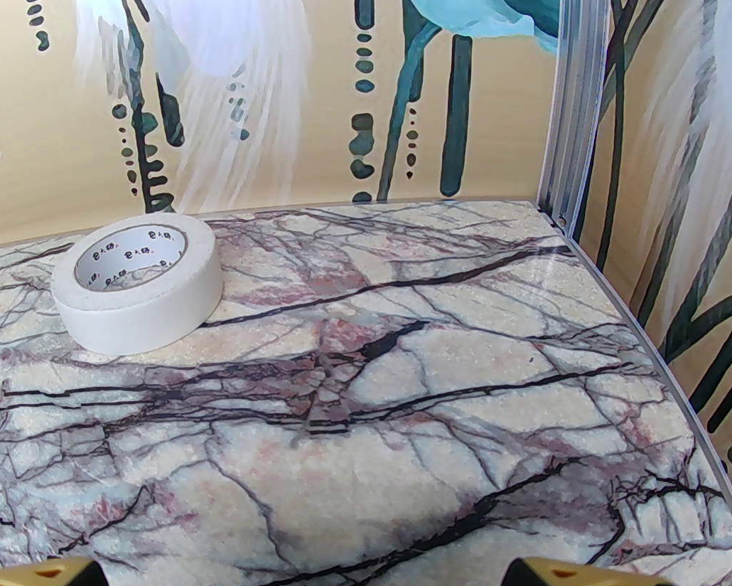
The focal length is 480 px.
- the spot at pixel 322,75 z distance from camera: 38.0 cm
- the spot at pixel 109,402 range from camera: 23.2 cm
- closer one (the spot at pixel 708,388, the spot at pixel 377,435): the spot at pixel 377,435
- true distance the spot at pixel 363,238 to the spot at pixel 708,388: 30.3 cm
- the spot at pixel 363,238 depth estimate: 37.1 cm
